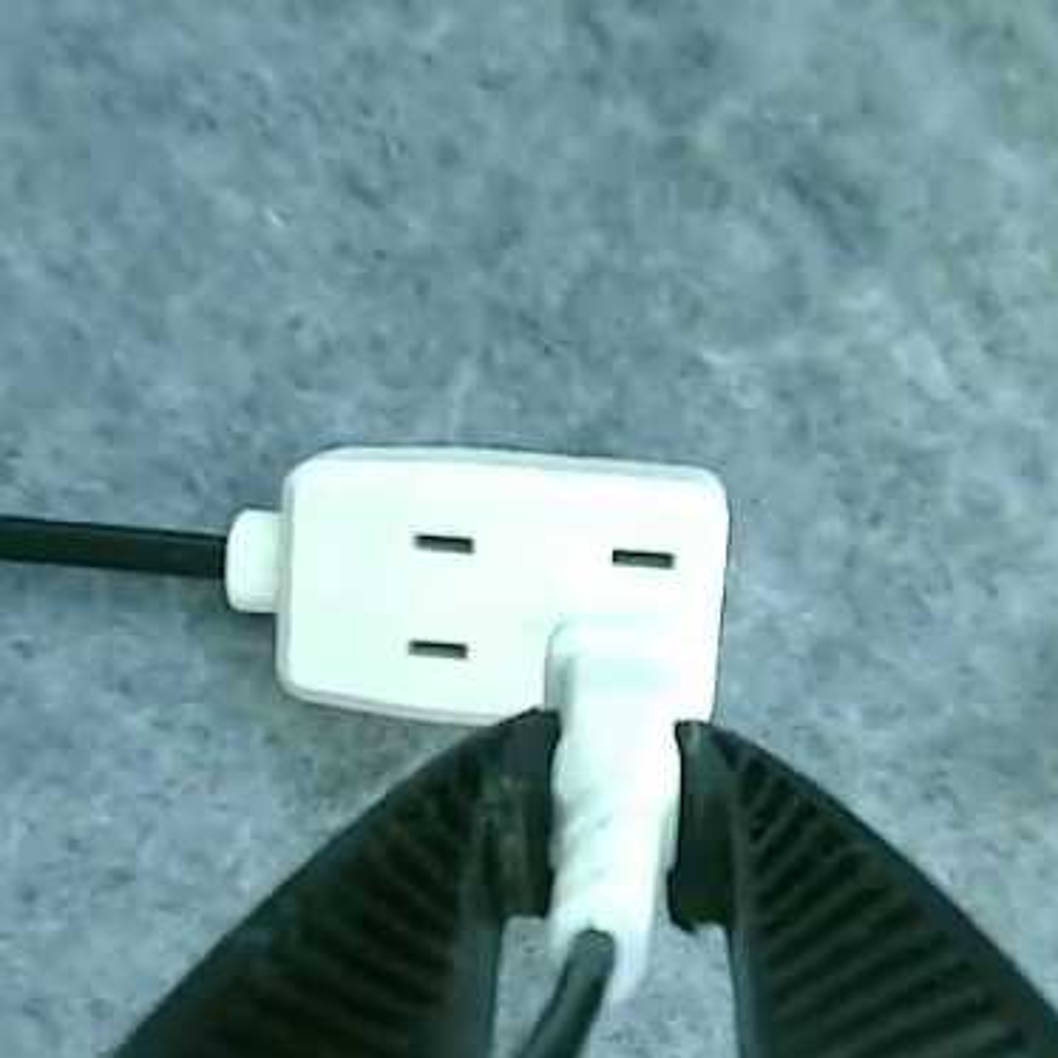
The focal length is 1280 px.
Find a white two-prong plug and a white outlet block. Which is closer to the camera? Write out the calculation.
White two-prong plug: pixel (616, 809), depth ~ 11.6 cm
White outlet block: pixel (497, 585), depth ~ 14.1 cm
Compare the depths: 11.6 < 14.1
Answer: white two-prong plug
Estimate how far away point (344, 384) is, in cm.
15.7
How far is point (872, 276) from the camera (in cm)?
16.0
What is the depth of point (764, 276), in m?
0.159
